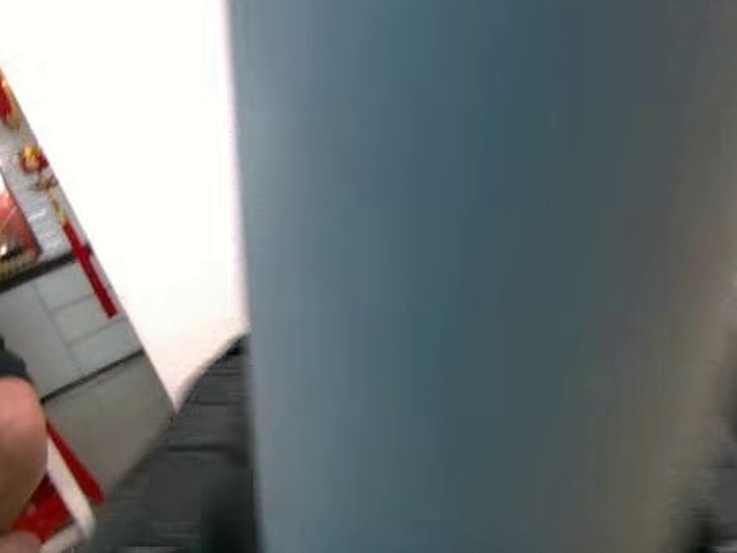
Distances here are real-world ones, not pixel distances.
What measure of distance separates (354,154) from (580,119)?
0.052 feet

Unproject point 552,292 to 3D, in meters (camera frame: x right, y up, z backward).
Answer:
(0.014, -0.001, -0.049)

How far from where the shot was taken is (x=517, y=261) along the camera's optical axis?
0.048m

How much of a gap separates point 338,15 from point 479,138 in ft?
0.043

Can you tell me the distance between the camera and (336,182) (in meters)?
0.050

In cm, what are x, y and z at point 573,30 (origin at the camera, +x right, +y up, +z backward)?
(1.3, 1.6, -4.2)

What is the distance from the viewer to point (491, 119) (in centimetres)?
4.4

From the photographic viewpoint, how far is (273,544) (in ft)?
0.208

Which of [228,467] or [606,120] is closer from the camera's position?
[606,120]

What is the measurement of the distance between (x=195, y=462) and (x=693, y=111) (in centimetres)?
5.5

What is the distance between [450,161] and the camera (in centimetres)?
4.6

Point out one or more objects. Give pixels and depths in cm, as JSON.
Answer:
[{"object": "shaft", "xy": [469, 304], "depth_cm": 4.9}]

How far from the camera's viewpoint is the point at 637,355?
0.052 meters

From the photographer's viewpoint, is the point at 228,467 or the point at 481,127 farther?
the point at 228,467

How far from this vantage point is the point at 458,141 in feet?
0.148

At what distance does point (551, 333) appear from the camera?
0.163 ft
